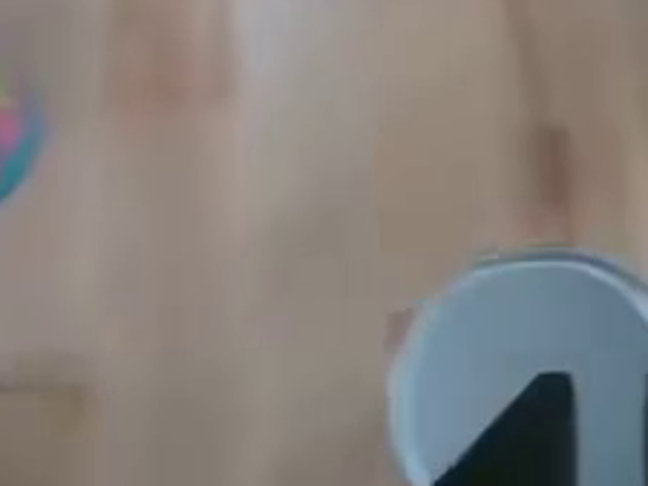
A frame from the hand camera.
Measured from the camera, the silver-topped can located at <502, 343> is 20.5 centimeters away.
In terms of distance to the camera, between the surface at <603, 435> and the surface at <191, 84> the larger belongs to the surface at <191, 84>.
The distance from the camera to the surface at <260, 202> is 32.2 centimeters.
